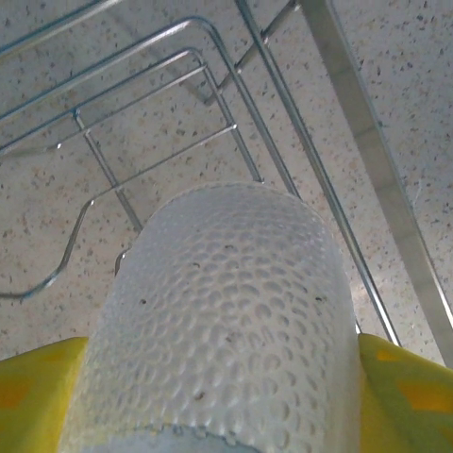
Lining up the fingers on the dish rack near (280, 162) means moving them four centimetres right and one centimetre up.
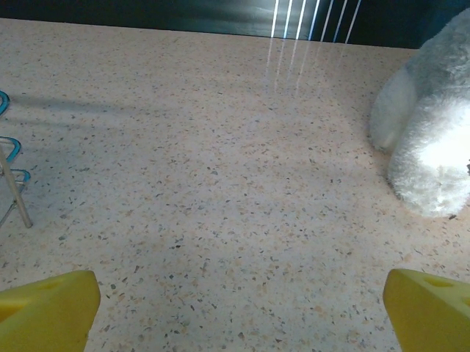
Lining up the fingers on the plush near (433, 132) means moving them thirteen centimetres right and two centimetres up.
